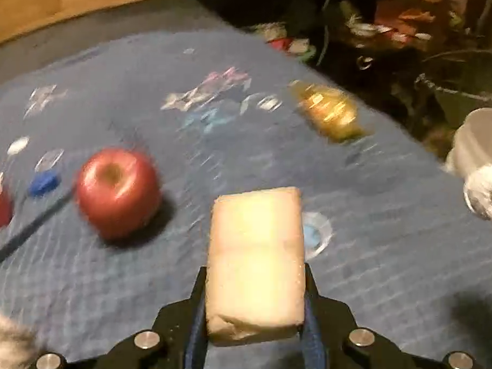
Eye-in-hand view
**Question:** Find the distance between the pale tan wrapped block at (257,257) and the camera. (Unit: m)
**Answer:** Close to 0.106 meters.

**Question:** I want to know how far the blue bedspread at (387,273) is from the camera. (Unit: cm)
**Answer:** Looks like 22.6 centimeters.

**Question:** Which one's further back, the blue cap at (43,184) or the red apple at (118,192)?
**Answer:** Looks like the blue cap.

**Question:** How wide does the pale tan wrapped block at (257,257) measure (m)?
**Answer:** 0.032 meters or so.

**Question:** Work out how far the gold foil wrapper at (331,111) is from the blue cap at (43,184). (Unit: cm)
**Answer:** Around 34.3 centimeters.

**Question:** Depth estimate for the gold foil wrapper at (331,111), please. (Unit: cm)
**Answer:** Depth: 36.2 centimeters.

